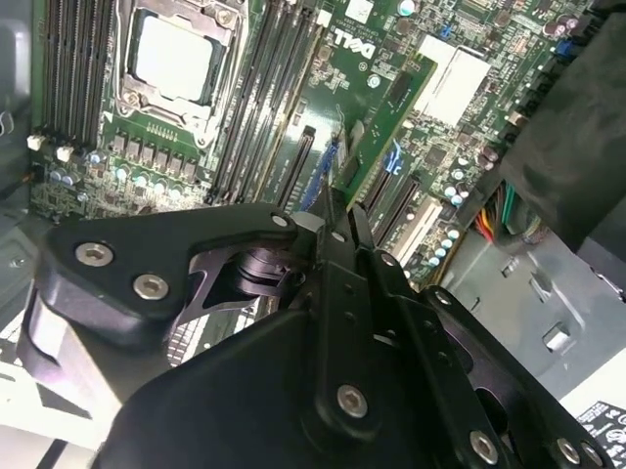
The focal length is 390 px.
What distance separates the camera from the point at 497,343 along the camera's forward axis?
0.11 meters

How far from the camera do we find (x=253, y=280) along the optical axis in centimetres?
11.4

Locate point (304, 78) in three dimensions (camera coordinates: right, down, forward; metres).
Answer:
(-0.004, -0.098, 0.247)

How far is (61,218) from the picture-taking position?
31.6 cm

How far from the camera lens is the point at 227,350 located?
7.3cm

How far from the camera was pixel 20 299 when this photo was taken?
25.0 centimetres

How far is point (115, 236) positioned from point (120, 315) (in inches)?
0.79

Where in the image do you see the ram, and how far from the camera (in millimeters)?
(392, 117), 158 millimeters

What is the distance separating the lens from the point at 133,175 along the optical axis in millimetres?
291

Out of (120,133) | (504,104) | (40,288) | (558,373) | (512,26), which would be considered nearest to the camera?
(40,288)

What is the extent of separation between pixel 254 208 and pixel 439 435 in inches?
3.08

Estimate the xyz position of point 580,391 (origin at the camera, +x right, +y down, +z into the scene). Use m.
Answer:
(0.120, 0.072, 0.171)

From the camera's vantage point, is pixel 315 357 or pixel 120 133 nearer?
pixel 315 357

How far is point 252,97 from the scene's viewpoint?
255mm

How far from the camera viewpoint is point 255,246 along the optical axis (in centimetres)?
11.0

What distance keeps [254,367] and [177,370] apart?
0.54 inches

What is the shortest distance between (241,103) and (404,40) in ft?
0.36

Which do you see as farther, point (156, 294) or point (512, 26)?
point (512, 26)
